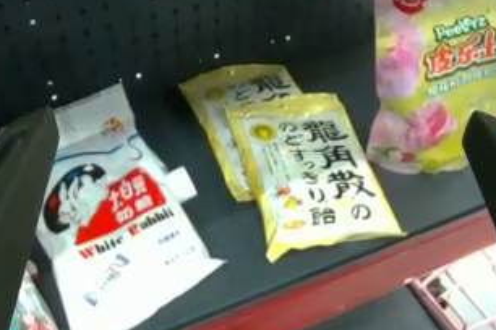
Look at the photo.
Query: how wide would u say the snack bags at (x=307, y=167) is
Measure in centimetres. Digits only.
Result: 12.4
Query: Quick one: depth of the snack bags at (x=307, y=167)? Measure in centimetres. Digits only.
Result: 52.2
